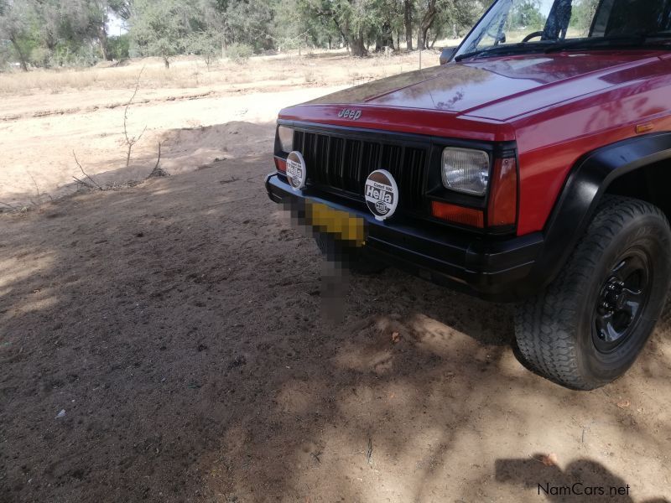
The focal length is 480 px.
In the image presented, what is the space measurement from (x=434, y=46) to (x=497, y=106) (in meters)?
49.1

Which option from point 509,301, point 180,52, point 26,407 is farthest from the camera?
point 180,52

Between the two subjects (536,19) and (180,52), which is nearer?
(536,19)

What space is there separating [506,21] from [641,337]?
236 cm

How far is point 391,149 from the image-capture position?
224cm

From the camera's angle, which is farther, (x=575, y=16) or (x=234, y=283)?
(x=234, y=283)

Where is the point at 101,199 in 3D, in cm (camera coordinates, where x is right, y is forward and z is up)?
(-337, 683, 75)

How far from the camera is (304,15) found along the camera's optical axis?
3581 centimetres

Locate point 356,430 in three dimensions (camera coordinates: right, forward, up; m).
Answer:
(0.10, 2.27, -0.86)

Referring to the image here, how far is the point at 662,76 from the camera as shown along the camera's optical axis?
2252 millimetres

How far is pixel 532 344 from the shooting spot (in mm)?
2266

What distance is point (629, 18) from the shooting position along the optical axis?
280 centimetres

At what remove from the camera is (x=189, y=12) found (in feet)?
132

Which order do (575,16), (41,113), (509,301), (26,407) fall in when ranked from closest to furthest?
(509,301)
(26,407)
(575,16)
(41,113)

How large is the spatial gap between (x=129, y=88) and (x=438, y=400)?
2363 centimetres

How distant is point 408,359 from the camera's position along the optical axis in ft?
9.00

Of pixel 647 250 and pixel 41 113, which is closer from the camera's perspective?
pixel 647 250

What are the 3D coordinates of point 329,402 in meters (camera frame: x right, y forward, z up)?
(-0.03, 2.45, -0.78)

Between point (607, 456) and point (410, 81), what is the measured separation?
2251mm

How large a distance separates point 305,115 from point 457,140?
119cm

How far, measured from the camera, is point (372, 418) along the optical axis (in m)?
2.34

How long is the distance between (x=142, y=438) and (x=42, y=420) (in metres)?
0.60

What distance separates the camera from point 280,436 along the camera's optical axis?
7.40 ft
